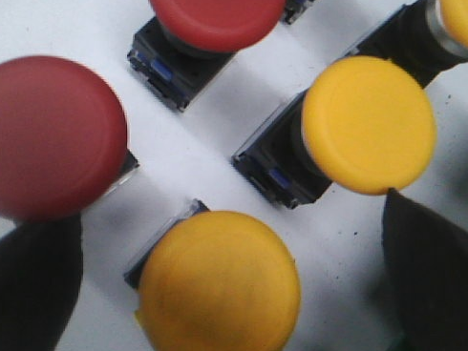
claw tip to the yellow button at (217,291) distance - 0.9 cm
